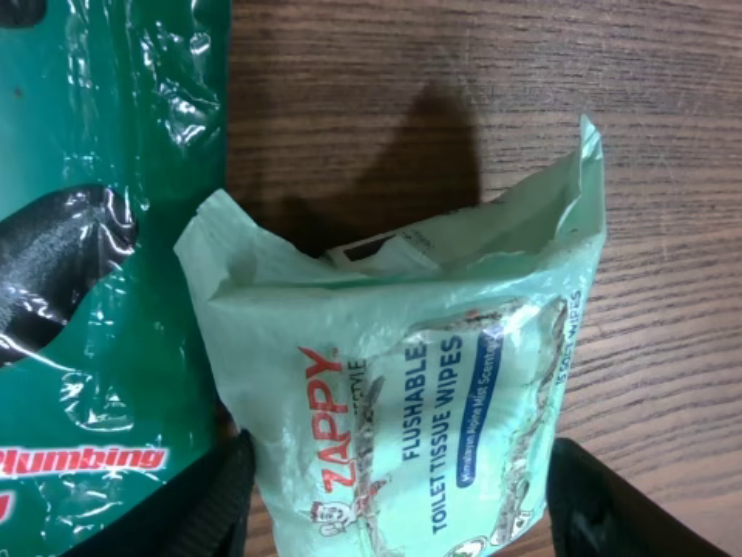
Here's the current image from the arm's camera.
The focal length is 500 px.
According to the camera on the gripper, do we move up or down to point at the mint-green packet at (390, 347)?
A. down
B. up

B

What's the range from the camera to the mint-green packet at (390, 347)?
A. 11.5 centimeters
B. 5.4 centimeters
C. 7.9 centimeters
D. 3.7 centimeters

C

